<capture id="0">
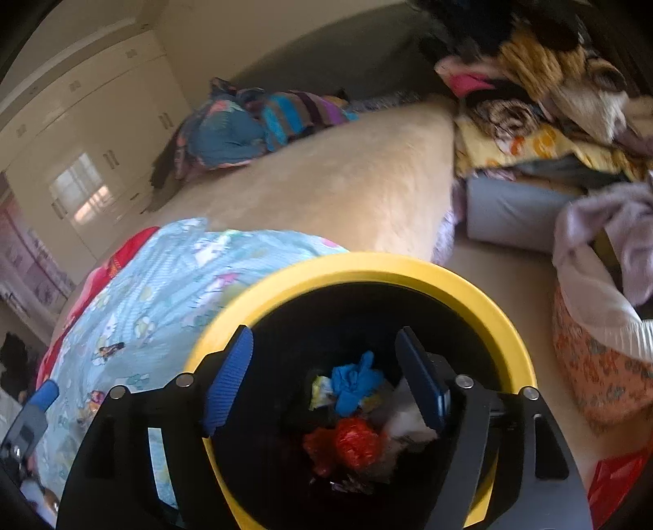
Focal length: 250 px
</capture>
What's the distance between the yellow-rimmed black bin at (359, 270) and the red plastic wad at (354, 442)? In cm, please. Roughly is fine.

19

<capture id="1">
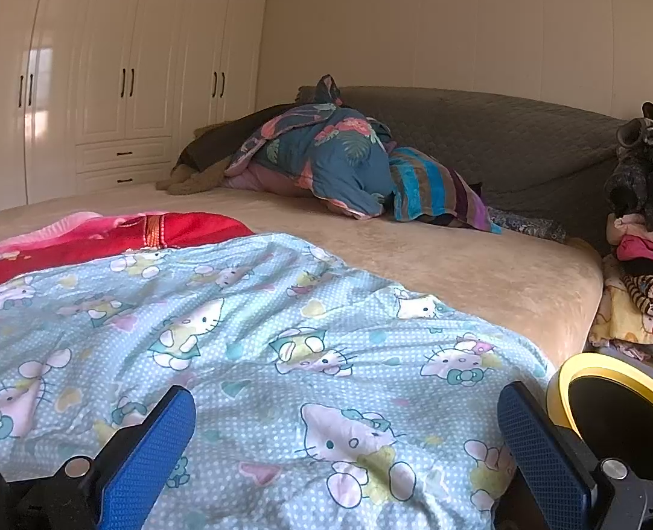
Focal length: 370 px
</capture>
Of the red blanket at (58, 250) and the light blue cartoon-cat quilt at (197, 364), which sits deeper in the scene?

red blanket

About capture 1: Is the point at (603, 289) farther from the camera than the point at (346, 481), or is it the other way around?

point at (603, 289)

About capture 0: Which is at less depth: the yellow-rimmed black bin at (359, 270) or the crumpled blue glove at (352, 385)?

yellow-rimmed black bin

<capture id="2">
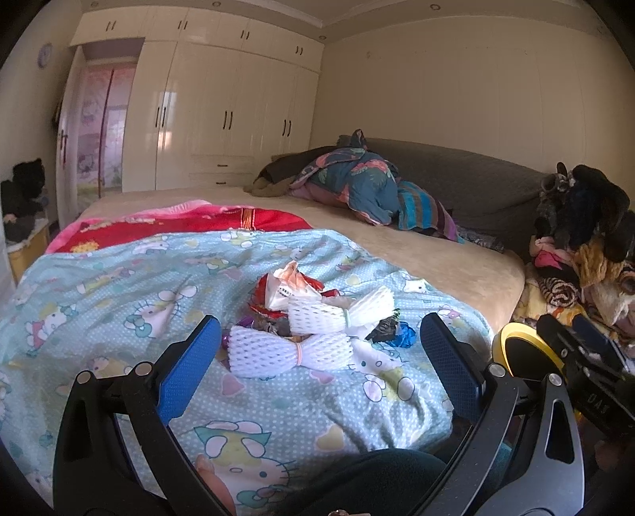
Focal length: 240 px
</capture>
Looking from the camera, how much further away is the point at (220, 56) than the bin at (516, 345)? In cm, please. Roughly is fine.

163

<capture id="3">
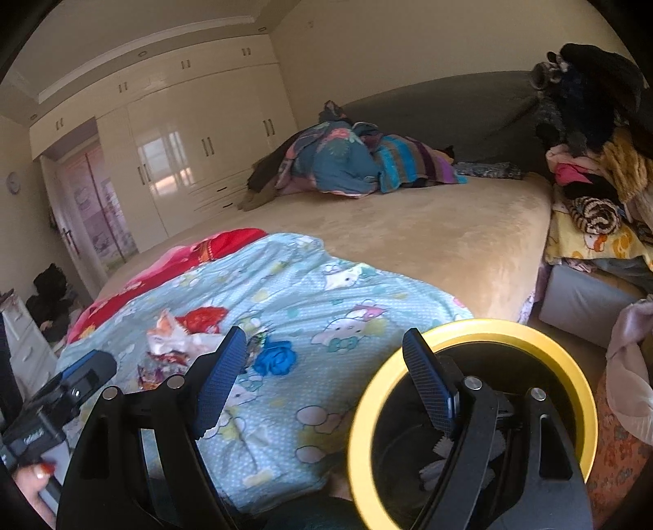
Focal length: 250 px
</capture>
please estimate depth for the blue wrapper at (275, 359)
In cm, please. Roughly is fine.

32

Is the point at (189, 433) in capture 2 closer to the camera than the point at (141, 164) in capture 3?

yes

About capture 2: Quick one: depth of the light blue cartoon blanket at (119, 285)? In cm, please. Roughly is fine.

33

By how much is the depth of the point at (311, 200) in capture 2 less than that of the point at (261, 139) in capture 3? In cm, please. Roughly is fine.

102

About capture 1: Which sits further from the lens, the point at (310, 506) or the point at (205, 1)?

point at (205, 1)

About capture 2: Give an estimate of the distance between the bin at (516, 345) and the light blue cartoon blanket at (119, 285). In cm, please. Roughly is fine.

76

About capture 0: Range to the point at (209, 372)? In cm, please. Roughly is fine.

8

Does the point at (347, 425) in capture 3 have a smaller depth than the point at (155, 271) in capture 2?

yes

